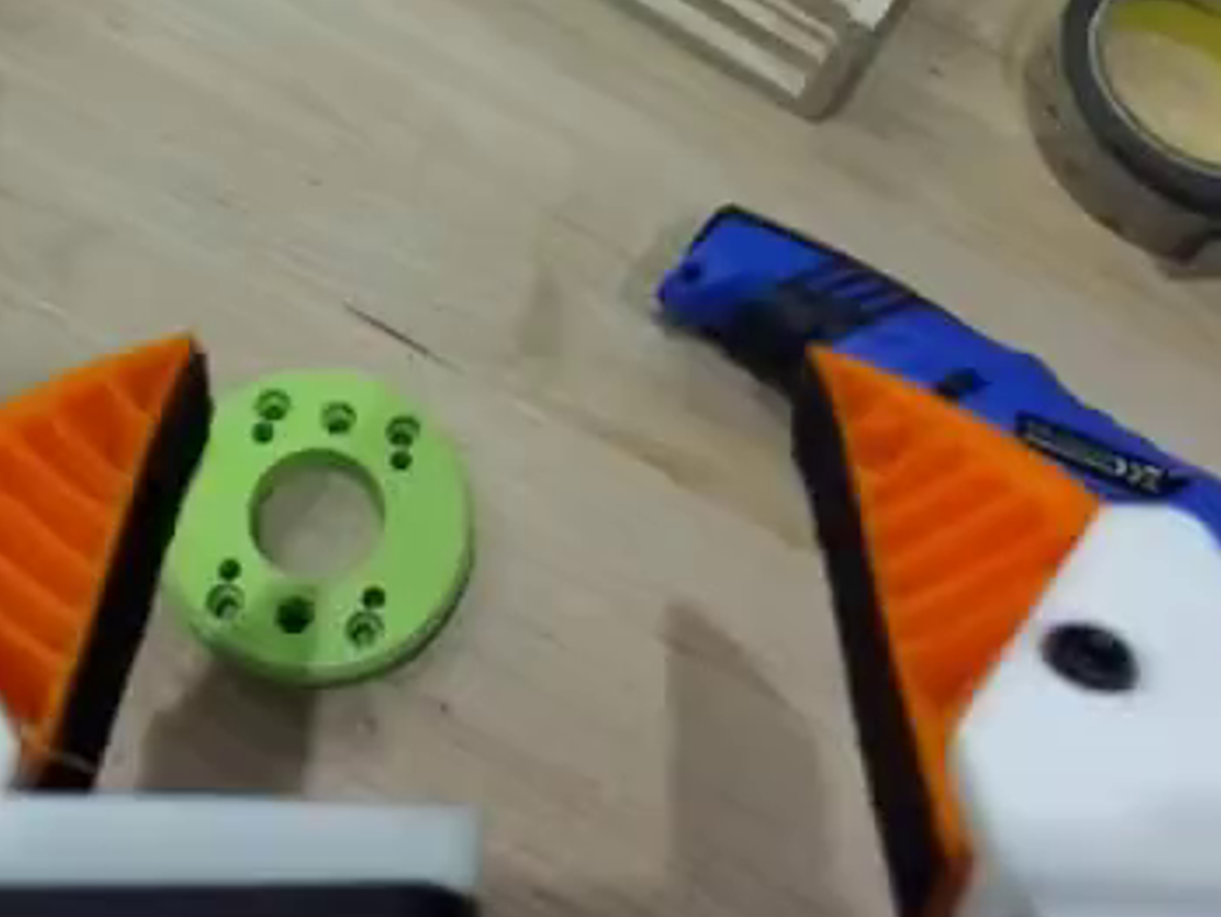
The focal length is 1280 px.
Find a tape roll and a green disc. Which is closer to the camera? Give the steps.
Tape roll: at (1205, 183), depth ≈ 42.9 cm
Green disc: at (313, 631), depth ≈ 34.2 cm
Comparison: 34.2 < 42.9
Closer: green disc
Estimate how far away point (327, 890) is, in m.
0.103
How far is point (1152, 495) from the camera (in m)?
0.362
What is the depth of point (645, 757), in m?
0.357
